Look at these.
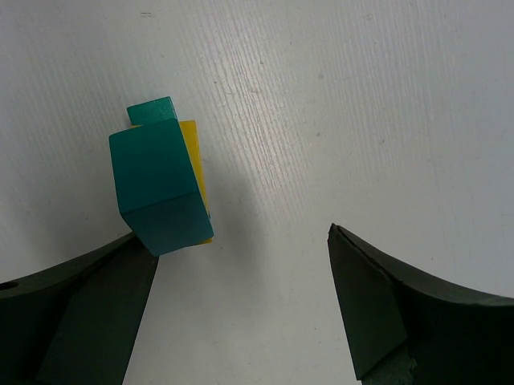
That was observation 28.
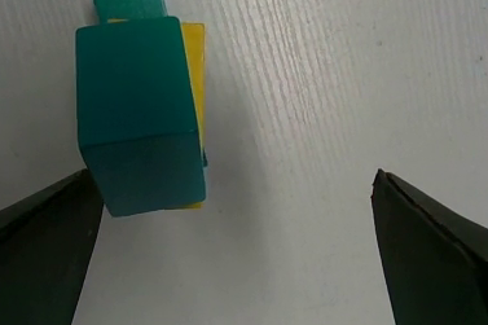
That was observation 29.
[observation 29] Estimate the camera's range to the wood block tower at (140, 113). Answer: I'd say 11.0 cm.
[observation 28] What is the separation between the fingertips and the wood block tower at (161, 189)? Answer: approx 5.8 cm
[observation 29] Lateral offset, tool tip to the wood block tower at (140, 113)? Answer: 1.9 cm to the left, more or less.
